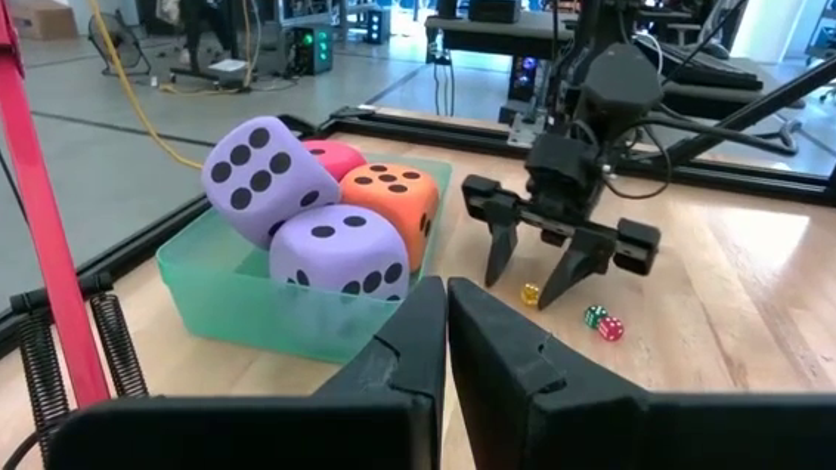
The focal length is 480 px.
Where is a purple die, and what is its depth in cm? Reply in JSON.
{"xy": [266, 181], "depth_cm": 34.7}
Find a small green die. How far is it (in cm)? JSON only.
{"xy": [597, 312], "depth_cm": 39.9}
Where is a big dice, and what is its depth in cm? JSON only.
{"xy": [390, 188], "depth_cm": 41.6}
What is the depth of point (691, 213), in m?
0.597
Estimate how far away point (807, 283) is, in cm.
47.3
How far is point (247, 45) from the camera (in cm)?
410.7
